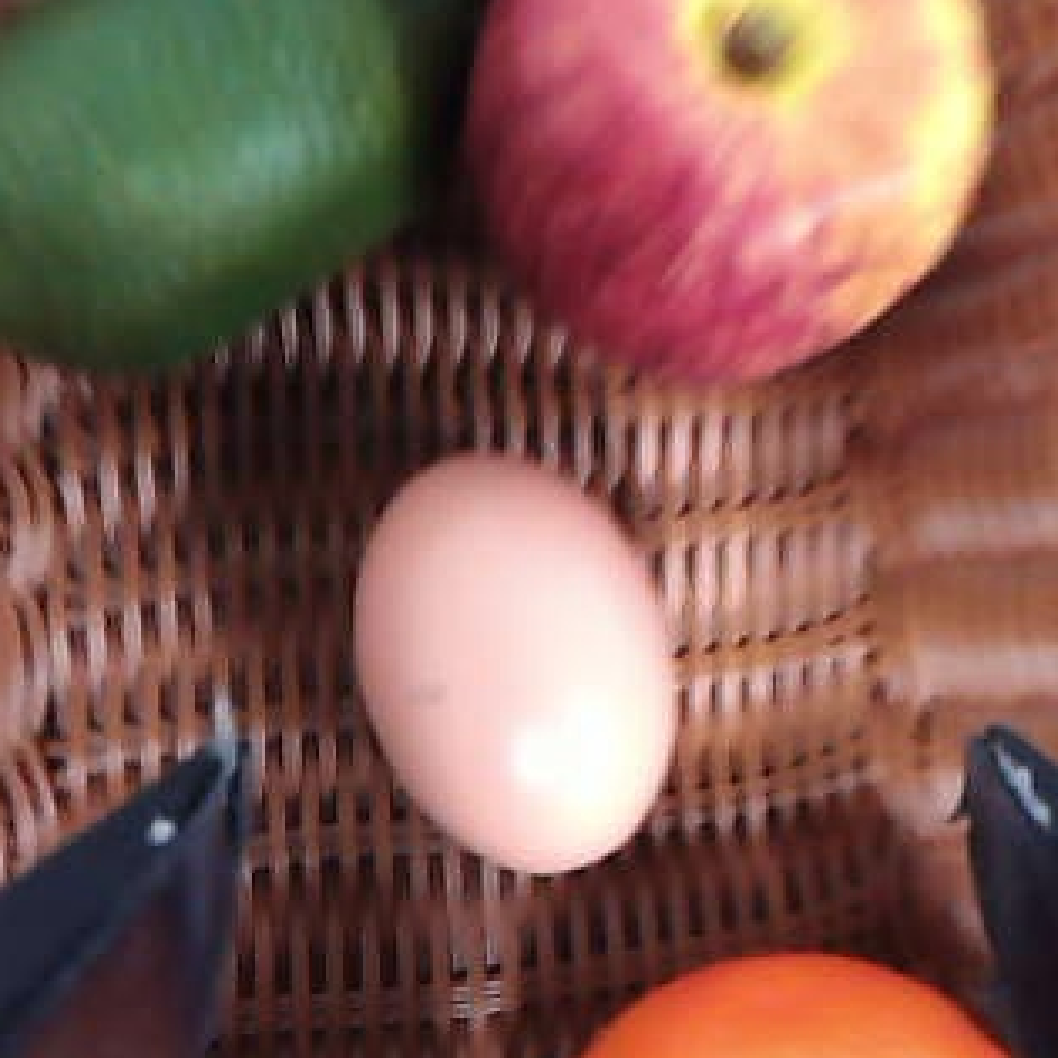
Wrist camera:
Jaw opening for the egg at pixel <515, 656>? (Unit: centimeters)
Approximately 4.3 cm.

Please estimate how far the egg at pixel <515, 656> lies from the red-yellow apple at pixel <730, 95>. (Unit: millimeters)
That's roughly 79 mm.

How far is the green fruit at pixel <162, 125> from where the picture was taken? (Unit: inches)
Roughly 7.5 in from the viewpoint.

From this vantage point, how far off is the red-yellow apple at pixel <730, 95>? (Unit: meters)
The camera is 0.187 m from the red-yellow apple at pixel <730, 95>.

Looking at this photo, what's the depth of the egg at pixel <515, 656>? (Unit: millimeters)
The camera is 204 mm from the egg at pixel <515, 656>.

